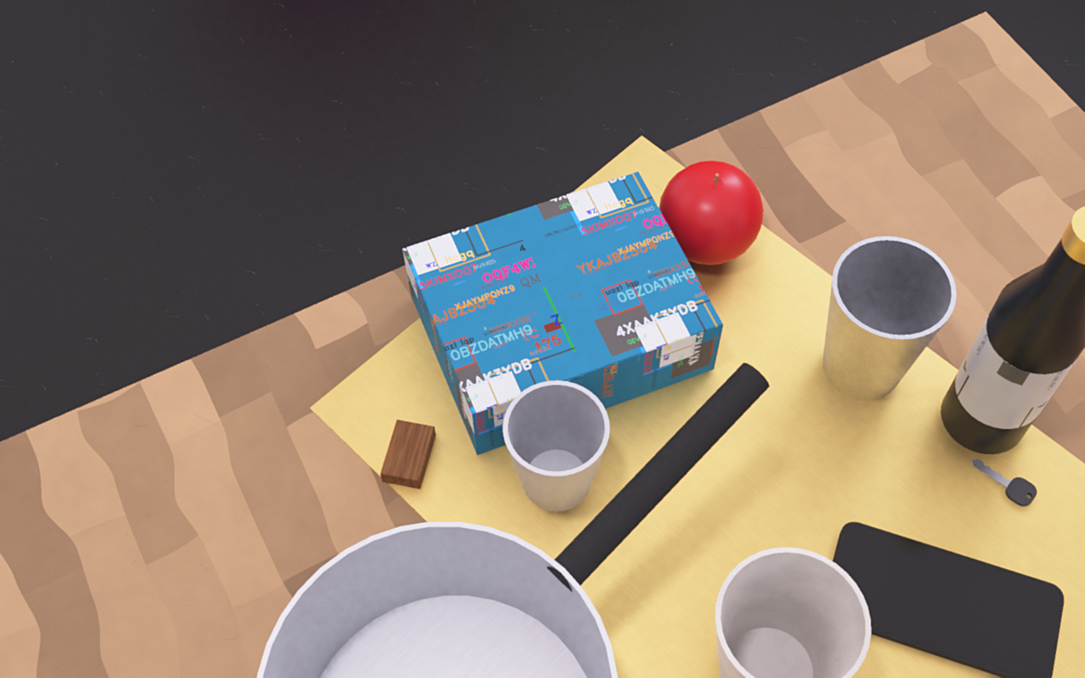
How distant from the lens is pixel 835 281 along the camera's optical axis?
858 mm

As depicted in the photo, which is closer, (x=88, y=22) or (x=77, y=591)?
(x=77, y=591)

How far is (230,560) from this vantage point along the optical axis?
0.878m

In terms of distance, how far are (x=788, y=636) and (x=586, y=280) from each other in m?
0.277

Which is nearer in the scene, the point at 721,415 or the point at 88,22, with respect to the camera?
the point at 721,415

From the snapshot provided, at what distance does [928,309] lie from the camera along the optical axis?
890 millimetres

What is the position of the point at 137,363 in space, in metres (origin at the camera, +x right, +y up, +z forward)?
(-0.537, -0.032, 1.723)

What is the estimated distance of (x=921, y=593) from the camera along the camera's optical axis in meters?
0.851

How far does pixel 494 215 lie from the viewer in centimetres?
184.0

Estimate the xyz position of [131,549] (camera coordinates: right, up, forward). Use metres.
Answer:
(-0.279, -0.143, 0.882)

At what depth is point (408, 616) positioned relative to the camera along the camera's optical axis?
851mm

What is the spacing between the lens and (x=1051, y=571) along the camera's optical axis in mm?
866

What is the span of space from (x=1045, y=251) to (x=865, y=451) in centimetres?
23.3

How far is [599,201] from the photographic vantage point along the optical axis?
37.30 inches

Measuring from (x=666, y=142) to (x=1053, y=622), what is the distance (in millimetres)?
1174

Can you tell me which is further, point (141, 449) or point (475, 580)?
point (141, 449)

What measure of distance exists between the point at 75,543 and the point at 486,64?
125.7cm
